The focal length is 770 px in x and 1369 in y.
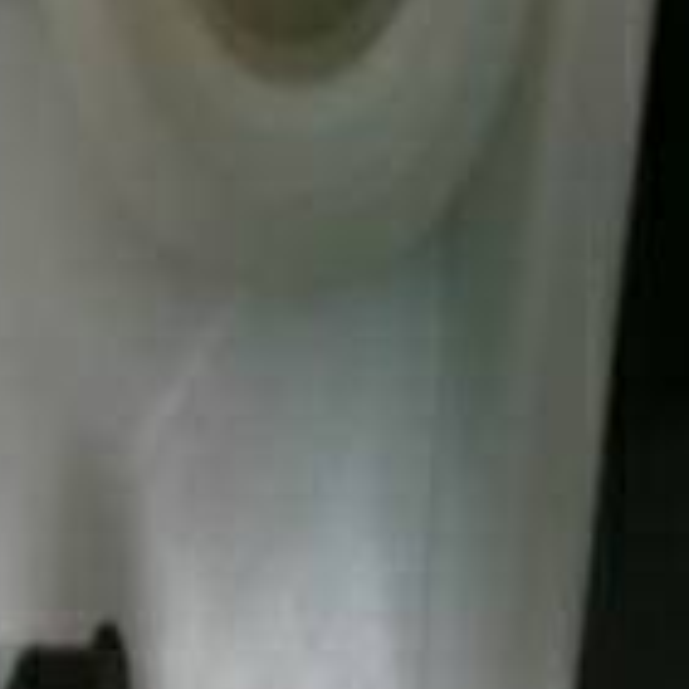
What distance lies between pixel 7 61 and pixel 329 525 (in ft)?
0.152

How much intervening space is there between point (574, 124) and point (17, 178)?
0.198 ft

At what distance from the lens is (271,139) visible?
8.1 cm

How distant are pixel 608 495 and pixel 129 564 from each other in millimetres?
57

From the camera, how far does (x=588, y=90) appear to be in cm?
8.4

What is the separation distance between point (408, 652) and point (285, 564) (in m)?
0.018

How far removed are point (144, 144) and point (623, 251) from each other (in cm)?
5.1

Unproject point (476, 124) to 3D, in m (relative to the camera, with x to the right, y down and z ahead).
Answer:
(0.015, -0.014, 0.085)

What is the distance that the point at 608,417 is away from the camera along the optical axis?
85mm

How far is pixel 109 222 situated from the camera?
0.282 feet

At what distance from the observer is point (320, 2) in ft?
0.269

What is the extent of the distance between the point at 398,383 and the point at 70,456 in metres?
0.038

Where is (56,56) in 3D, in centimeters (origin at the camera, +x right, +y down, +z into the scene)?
(-3.0, -1.7, 8.2)

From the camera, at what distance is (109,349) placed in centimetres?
8.9

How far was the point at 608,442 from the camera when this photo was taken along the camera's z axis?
86mm

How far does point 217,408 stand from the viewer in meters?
0.092

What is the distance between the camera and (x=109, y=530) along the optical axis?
0.094m

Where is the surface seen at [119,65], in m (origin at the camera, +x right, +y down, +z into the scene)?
(-0.022, -0.016, 0.078)
